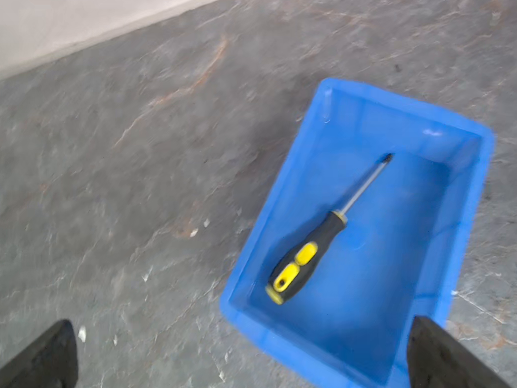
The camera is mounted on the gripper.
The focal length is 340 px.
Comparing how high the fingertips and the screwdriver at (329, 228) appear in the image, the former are lower.
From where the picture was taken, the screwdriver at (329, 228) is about 27.9 centimeters away.
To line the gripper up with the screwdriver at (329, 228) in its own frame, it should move 7.6 centimeters to the right and 8.9 centimeters down.
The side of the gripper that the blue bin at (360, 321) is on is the right.
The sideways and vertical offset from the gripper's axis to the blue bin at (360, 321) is 9.5 centimeters to the right and 13.9 centimeters down.
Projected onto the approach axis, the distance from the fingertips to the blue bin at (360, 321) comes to 11.8 centimeters.
